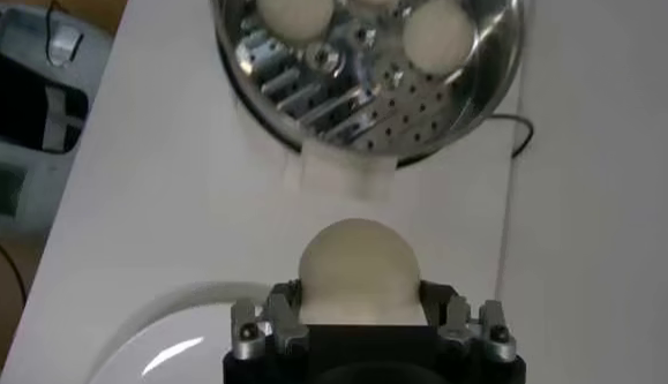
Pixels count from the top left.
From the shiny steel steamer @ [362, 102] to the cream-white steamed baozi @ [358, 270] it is 22.1 cm.
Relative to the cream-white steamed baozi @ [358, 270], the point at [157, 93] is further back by 27.1 cm.
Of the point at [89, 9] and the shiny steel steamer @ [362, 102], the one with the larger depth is the point at [89, 9].
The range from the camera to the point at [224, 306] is 44.9 cm.
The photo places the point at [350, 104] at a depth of 39.4 cm.
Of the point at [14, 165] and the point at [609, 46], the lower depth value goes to the point at [609, 46].
